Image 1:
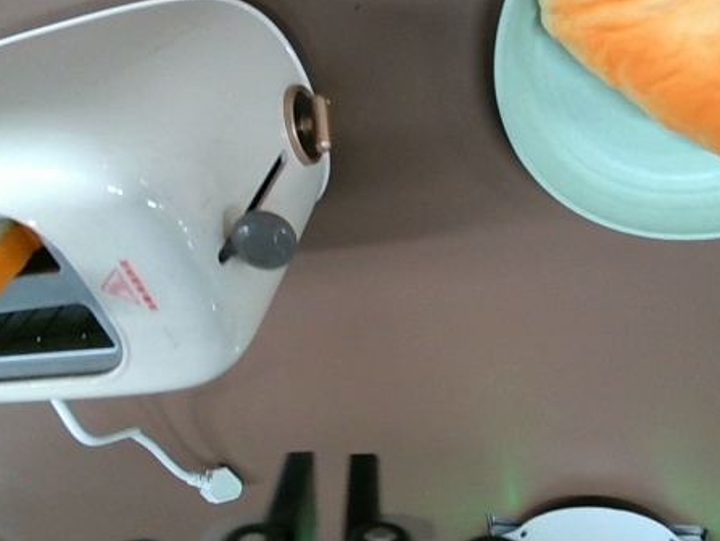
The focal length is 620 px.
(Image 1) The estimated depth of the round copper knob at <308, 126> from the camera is 30.5 centimeters.
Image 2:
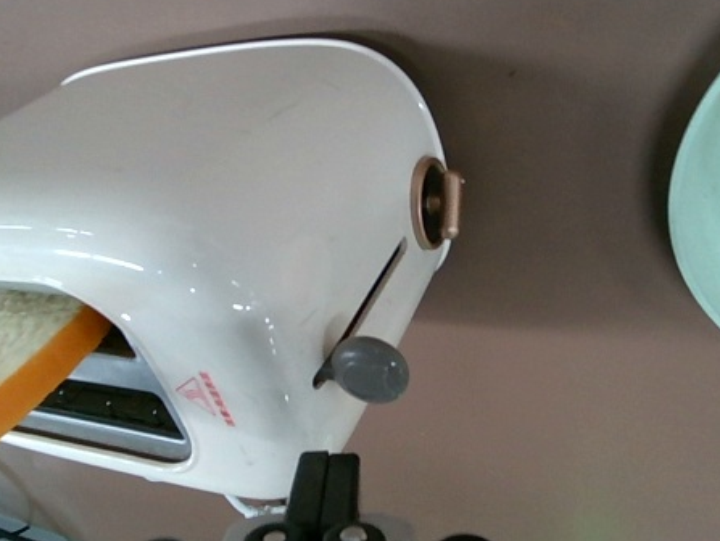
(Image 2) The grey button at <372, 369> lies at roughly 18.2 centimeters from the camera.
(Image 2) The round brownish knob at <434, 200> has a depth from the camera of 26.1 centimeters.
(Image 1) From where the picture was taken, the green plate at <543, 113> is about 31.6 centimeters away.
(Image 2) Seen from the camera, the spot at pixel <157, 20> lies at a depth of 31.2 centimeters.
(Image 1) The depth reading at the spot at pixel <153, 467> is 63.3 centimeters.
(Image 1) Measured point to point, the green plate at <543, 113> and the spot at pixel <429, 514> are 42.1 centimeters apart.
